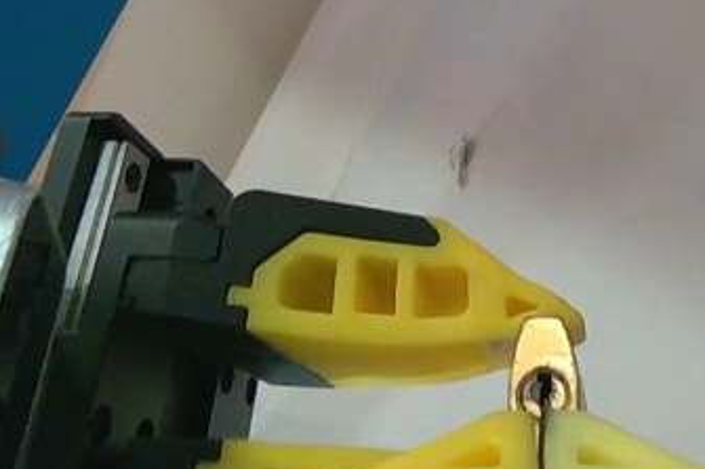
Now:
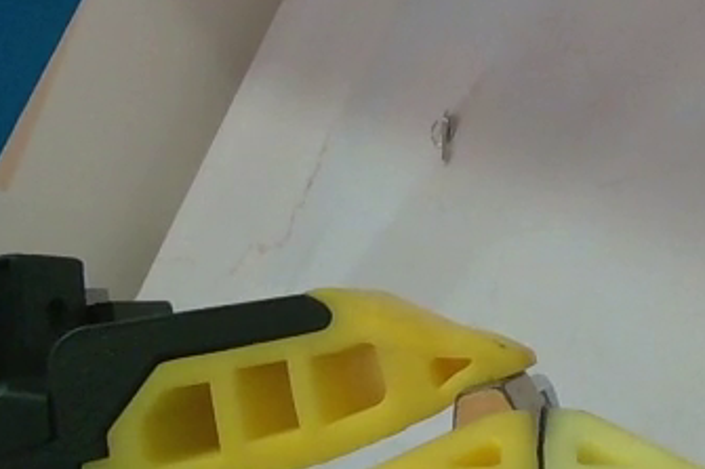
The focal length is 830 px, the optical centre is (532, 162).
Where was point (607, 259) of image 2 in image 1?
[609, 295]
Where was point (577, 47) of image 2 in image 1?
[593, 80]
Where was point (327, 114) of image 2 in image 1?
[353, 129]
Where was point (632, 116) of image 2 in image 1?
[641, 154]
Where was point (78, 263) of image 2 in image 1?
moved
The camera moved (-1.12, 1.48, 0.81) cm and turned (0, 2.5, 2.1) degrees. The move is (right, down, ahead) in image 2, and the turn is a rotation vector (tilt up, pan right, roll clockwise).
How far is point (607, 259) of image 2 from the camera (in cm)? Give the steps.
In image 1: (609, 295)
Lens distortion: small
Without the rotation = (609, 295) rotated by (0, -2.5, -2.1) degrees = (577, 292)
Shift in y = 292 - 259 = 33 px
Pixels from centre = 292 - 162 = 130 px
Depth = (focal length * move down - pixels from centre * move ahead) / shift = (830 * 1.48 - 130 * 0.81) / 33 = (1228.4 - 105.3) / 33 = 1123.1 / 33 = 34.0 cm
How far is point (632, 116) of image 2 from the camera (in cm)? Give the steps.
In image 1: (641, 154)
Lens distortion: small
Without the rotation = (641, 154) rotated by (0, -2.5, -2.1) degrees = (604, 151)
Shift in y = 151 - 116 = 35 px
Pixels from centre = 151 - 162 = -11 px
Depth = (focal length * move down - pixels from centre * move ahead) / shift = (830 * 1.48 - (-11) * 0.81) / 35 = (1228.4 - (-8.91)) / 35 = 1237.31 / 35 = 35.4 cm
